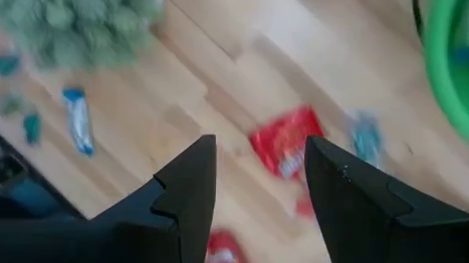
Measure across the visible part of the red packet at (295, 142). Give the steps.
True size ≈ 7.3 cm
Opposite edges: (263, 161), (321, 129)
Size in the image = sqrt((321 - 263)^2 + (161 - 129)^2) = 66 px
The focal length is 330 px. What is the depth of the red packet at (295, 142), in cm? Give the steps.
Depth = focal length * true size / size in the image = 330 * 7.3 / 66 = 36.5 cm
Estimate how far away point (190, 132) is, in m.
0.387
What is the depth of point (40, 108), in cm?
45.4
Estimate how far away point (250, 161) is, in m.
0.373
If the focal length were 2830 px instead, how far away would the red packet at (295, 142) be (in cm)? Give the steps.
Depth = focal length * true size / size in the image = 2830 * 7.3 / 66 = 313.0 cm
